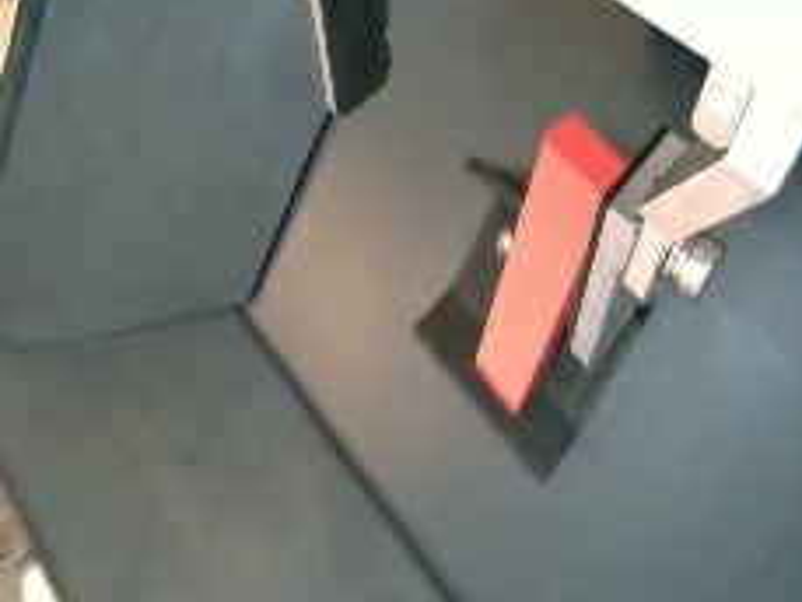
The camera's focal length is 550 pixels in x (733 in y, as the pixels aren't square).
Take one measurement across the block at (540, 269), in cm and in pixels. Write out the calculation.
Real size ≈ 15.6 cm
Edges: (494, 394), (592, 132)
Size in the image = √((592 - 494)² + (394 - 132)²) = 280 px
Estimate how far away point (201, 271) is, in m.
0.48
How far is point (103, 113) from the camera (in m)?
0.42
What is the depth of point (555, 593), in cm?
38.8
